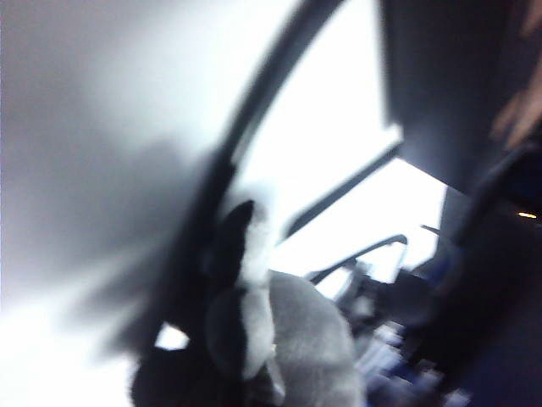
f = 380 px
Input: Depth of the spot at (375,373) from the viewer? Answer in a sentence.
Output: The estimated depth of the spot at (375,373) from the camera is 40.1 centimetres.
Input: Find the distance between the spot at (429,303) and the camera. Answer in a sentence.
Output: The spot at (429,303) lies at roughly 28.8 centimetres from the camera.
Input: What's the range from the camera to the spot at (66,109)? Answer in a sentence.
Output: In camera coordinates, the spot at (66,109) has a depth of 6.9 centimetres.
Input: Nearer to camera: the spot at (256,276), or the spot at (411,238)? Answer in a sentence.
Output: The nearer to the camera, of the spot at (256,276) and the spot at (411,238), is the spot at (256,276).
Input: checking depth order, the spot at (327,240) or the spot at (44,44) nearer the camera? Answer in a sentence.
Output: Weighing the spot at (327,240) against the spot at (44,44) for camera distance, the nearer is the spot at (44,44).
Input: How far does the spot at (44,44) sit from the spot at (375,373)? Answer in a sentence.
Output: The distance of the spot at (375,373) from the spot at (44,44) is about 42.0 centimetres.
